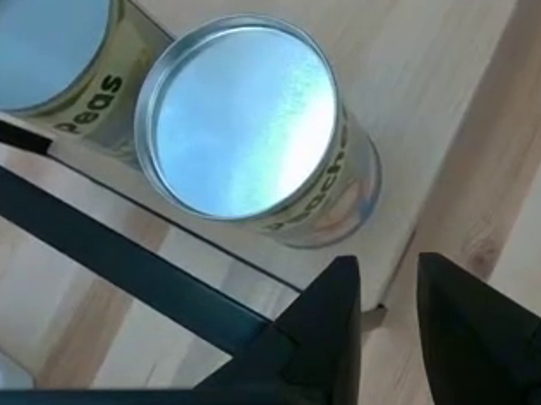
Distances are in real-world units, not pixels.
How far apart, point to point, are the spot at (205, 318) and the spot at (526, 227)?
20.7 centimeters
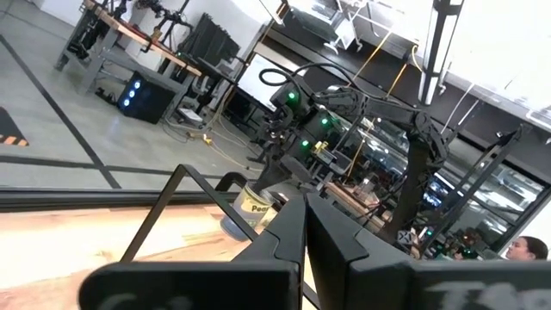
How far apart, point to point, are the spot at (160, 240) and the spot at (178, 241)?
3.1 centimeters
